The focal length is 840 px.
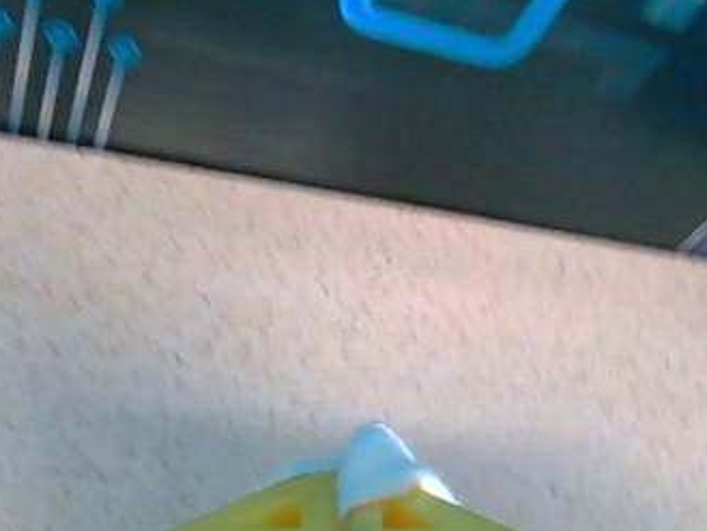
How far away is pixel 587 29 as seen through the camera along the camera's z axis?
0.522m

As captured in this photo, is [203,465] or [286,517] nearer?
[286,517]

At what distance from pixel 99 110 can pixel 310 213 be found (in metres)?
0.160

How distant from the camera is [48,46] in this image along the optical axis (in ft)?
1.578

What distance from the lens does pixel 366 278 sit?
1.907ft

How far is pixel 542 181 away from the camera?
0.639 metres

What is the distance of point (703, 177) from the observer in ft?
2.160

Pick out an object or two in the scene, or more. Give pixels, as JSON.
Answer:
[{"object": "white t-shirt", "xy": [377, 456]}]

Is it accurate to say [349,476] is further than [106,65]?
No

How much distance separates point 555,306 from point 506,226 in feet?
0.247

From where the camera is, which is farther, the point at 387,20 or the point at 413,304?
the point at 413,304

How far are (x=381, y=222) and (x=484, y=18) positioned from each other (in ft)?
0.571

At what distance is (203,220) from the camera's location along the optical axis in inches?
21.73

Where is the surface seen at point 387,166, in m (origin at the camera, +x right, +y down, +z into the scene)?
(0.025, -0.072, 0.603)

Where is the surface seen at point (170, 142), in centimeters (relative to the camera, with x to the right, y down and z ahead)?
(-12.3, -8.3, 55.7)

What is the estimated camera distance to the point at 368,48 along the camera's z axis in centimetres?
51.3

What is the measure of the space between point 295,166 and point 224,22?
0.135 meters

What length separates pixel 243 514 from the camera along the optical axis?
0.081 metres
